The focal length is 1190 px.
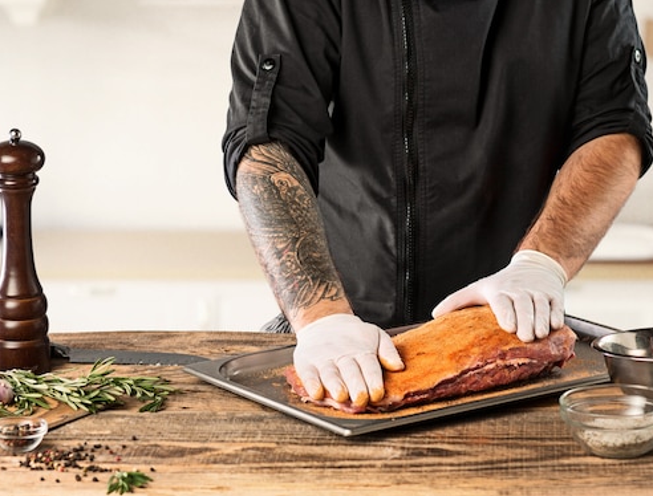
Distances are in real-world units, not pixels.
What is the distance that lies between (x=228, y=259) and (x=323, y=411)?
240 centimetres

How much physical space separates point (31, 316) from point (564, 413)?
0.80 metres

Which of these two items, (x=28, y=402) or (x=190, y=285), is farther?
(x=190, y=285)

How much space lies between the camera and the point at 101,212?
4.45m

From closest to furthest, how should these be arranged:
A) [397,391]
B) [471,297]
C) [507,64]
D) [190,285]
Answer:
[397,391] < [471,297] < [507,64] < [190,285]

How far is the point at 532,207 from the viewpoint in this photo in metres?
2.35

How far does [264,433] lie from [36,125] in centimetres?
313

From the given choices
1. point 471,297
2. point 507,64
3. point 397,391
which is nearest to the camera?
point 397,391

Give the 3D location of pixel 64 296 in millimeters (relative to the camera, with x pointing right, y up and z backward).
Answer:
(-838, -155, -3814)

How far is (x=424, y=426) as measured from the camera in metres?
1.52

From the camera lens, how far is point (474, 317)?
5.64 ft

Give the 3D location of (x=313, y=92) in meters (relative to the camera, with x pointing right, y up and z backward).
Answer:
(-0.02, 0.28, -2.13)

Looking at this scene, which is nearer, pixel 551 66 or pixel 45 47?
pixel 551 66

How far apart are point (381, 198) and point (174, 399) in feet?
2.50

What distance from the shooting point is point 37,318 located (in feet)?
5.85

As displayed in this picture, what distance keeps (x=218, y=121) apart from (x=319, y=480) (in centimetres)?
315

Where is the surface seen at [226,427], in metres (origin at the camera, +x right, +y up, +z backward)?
(-0.13, -0.23, -1.53)

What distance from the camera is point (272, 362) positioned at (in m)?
1.80

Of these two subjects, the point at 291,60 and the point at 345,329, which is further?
the point at 291,60

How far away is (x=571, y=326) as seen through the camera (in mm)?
1944

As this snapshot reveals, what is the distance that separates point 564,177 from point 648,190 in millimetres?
2204

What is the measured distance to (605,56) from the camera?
2.30 meters

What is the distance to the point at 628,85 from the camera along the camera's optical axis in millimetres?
2282
